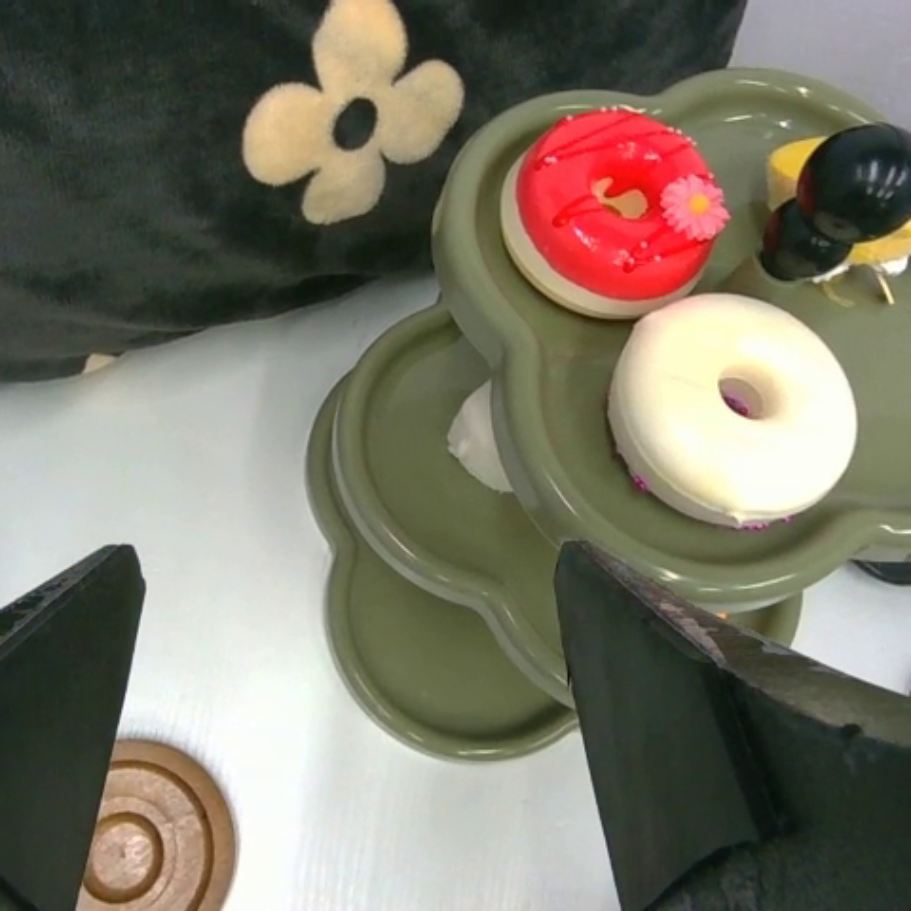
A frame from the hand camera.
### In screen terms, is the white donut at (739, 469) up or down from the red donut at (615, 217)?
down

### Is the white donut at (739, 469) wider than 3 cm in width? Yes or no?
yes

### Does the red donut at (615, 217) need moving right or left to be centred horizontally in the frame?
left

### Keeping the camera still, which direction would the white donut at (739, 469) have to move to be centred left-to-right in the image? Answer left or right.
left

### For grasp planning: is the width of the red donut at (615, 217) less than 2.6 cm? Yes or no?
no

